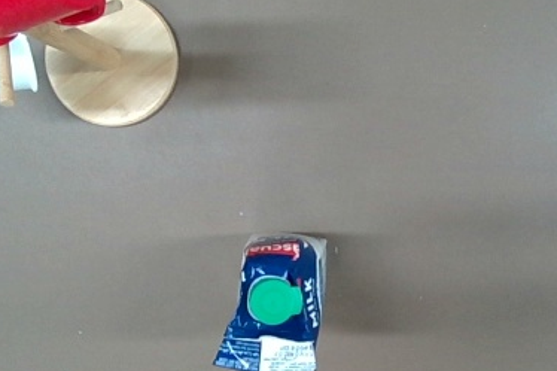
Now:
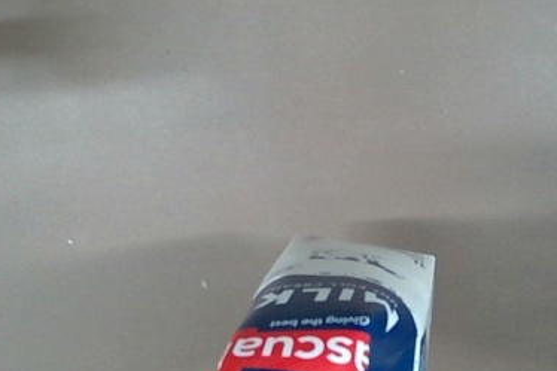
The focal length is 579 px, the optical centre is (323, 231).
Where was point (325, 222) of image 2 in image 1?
[424, 210]
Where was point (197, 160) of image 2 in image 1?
[338, 160]
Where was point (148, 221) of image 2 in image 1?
[298, 202]
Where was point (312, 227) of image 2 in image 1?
[415, 213]
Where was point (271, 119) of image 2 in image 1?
[393, 136]
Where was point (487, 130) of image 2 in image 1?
[542, 153]
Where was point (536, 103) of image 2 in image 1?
out of view
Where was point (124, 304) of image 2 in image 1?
hidden
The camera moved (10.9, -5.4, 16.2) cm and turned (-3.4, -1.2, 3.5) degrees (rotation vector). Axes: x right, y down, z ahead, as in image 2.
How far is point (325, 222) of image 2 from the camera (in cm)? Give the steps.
In image 1: (424, 210)
Lens distortion: small
Corrected for the turn = (424, 210) rotated by (3.4, 1.2, -3.5) degrees = (434, 169)
Parallax in x = 434 - 325 = 109 px
Pixels from centre = 434 - 323 = 111 px
Depth = (focal length × move right - pixels from centre × move ahead) / parallax = (579 × 10.9 - 111 × 16.2) / 109 = (6311.1 - 1798.2) / 109 = 4512.9 / 109 = 41.4 cm
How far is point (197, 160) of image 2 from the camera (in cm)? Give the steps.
In image 1: (338, 160)
Lens distortion: small
Corrected for the turn = (338, 160) rotated by (3.4, 1.2, -3.5) degrees = (345, 124)
Parallax in x = 345 - 197 = 148 px
Pixels from centre = 345 - 323 = 22 px
Depth = (focal length × move right - pixels from centre × move ahead) / parallax = (579 × 10.9 - 22 × 16.2) / 148 = (6311.1 - 356.4) / 148 = 5954.7 / 148 = 40.2 cm
